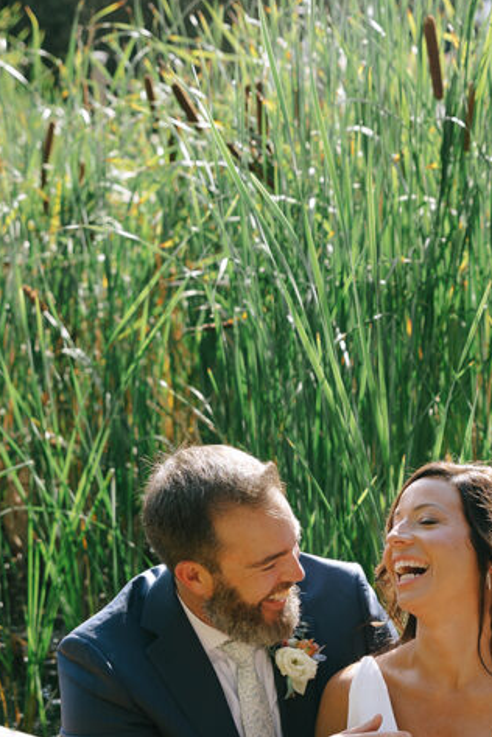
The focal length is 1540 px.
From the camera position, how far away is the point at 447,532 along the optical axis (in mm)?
2085

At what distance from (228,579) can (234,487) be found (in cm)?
13

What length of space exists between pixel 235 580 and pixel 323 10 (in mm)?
1423

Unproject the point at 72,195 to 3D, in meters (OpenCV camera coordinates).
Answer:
(-0.47, -0.47, 4.20)

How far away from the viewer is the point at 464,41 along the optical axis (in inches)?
109

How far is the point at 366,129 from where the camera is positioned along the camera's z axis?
9.49ft

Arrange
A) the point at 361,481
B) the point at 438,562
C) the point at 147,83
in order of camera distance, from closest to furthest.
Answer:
the point at 438,562 < the point at 361,481 < the point at 147,83

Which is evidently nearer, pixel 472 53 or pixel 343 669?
pixel 343 669

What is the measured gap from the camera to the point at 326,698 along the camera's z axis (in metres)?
2.27

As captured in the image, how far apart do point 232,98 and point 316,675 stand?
1547mm

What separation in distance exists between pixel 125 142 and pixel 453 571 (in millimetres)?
3051

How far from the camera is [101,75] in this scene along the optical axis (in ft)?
15.5

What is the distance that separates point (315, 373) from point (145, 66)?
145 centimetres

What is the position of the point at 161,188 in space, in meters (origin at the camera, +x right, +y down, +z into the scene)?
(-0.23, -0.48, 4.14)

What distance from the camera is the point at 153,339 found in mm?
3892

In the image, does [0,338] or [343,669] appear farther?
[0,338]

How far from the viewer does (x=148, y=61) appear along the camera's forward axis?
4246 mm

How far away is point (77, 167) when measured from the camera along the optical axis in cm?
438

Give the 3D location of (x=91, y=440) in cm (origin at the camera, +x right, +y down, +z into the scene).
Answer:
(-41, 19, 406)

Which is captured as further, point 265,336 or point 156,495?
point 265,336

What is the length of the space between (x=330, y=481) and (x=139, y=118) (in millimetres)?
1982

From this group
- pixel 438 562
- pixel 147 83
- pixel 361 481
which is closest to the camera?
pixel 438 562

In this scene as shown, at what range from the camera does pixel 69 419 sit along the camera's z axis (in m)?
4.38
